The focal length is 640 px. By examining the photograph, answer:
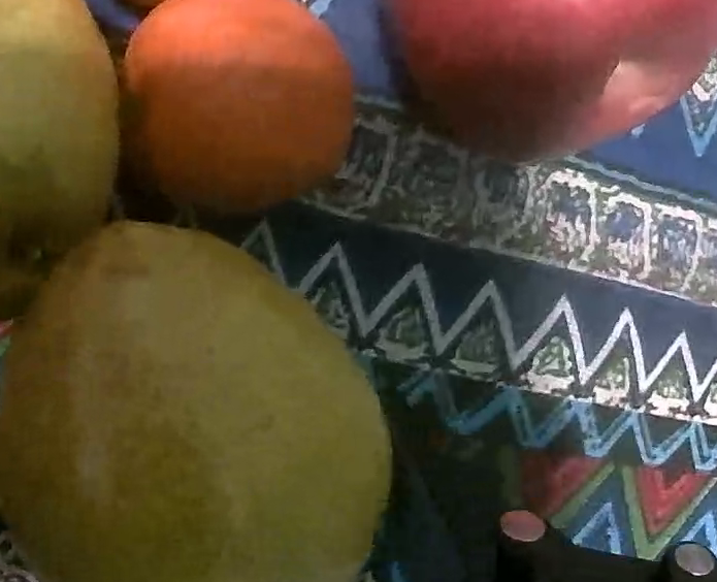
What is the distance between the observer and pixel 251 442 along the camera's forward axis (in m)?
0.080

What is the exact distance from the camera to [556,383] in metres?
0.146

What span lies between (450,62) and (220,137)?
0.150ft

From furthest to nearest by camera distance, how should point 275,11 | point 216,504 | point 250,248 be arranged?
1. point 250,248
2. point 275,11
3. point 216,504

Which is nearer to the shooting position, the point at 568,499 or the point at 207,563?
the point at 207,563

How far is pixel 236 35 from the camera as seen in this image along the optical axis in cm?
10.3

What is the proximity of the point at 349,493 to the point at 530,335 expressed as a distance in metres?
0.072

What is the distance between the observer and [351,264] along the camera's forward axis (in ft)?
0.465

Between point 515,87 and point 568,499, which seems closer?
point 515,87

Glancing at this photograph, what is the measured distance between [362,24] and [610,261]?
84 mm

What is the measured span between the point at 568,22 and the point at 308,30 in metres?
0.047

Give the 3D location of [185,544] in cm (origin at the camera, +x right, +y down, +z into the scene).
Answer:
(-2.1, 3.3, 7.6)

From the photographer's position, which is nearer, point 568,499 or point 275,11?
point 275,11

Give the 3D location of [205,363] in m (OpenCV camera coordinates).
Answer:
(-0.019, 0.009, 0.080)

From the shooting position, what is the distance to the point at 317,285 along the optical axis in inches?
5.51

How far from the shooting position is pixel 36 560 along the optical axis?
0.082m

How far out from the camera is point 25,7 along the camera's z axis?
0.082 meters

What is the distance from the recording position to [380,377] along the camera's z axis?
0.141 meters

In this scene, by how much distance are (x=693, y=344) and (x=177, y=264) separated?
133 mm

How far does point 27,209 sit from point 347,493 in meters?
0.062

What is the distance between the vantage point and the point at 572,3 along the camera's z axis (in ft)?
0.312

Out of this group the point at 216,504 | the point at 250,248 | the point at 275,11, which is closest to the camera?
the point at 216,504

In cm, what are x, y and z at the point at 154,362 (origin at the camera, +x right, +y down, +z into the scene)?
(-2.6, 0.9, 7.8)
